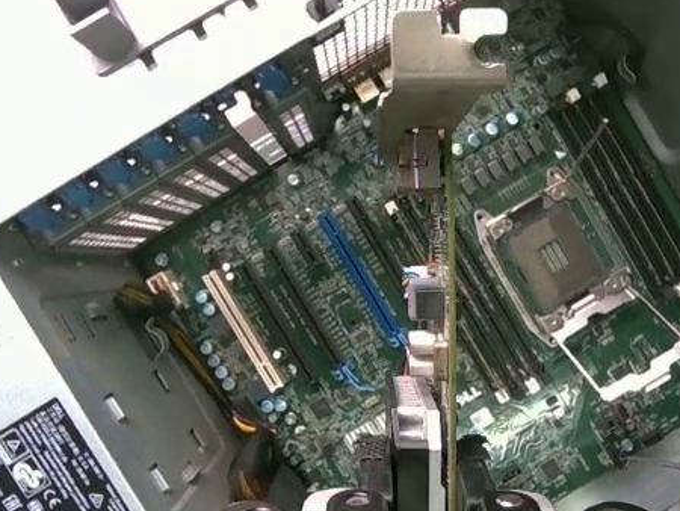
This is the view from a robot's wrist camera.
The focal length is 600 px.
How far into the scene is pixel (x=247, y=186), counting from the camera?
39.5 centimetres.
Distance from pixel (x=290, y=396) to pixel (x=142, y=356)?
10.0 centimetres.
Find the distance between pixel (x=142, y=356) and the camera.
33.6 centimetres.
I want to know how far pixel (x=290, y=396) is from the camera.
38.9 centimetres.
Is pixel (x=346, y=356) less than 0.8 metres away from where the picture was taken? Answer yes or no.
Yes.
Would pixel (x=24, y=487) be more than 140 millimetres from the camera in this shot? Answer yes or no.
Yes.
